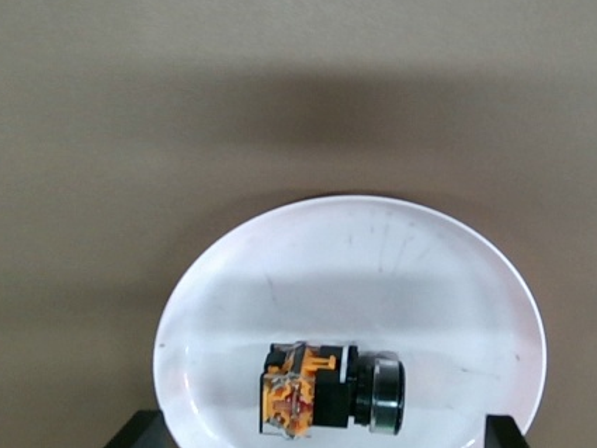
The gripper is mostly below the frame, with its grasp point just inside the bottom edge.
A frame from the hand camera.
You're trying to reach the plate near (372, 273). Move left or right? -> Right
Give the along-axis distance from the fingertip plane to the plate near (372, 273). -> About 9.7 cm
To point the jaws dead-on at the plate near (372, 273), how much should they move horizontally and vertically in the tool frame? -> Right by 1.5 cm, up by 2.8 cm
